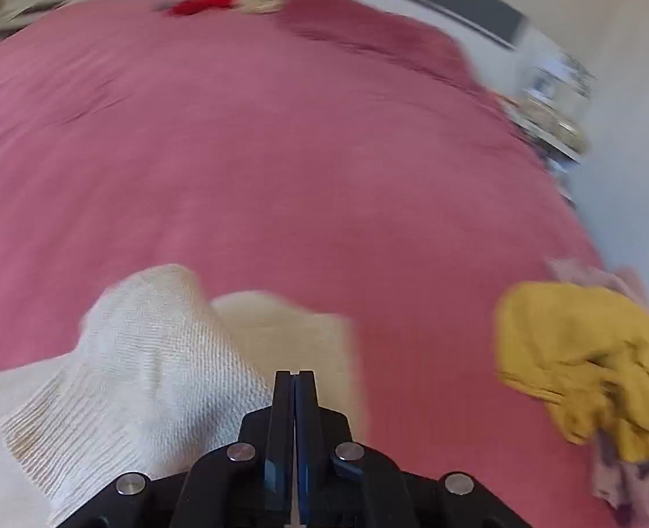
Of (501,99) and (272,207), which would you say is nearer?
(272,207)

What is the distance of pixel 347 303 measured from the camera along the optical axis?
0.288m

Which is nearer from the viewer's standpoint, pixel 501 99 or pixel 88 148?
pixel 88 148

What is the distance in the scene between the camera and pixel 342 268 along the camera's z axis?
311 mm

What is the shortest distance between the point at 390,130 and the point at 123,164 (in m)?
0.399

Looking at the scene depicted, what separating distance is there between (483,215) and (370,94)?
33.2 cm

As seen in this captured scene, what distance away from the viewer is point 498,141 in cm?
72.5

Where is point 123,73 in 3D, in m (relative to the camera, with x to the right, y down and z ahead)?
(-0.315, -0.316, 0.444)

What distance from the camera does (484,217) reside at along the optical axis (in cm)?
46.0

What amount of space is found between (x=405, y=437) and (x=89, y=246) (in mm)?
287

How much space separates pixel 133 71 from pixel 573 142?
1.660 m

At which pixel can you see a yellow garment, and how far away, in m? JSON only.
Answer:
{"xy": [588, 362], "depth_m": 0.278}

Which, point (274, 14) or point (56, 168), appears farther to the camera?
point (274, 14)

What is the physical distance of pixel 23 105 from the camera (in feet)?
1.097

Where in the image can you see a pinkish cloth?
(645, 471)

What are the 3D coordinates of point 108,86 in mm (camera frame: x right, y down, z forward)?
(-312, -272, 407)

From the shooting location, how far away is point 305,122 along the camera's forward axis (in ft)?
1.529

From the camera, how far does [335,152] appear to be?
17.15 inches

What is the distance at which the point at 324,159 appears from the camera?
417 mm
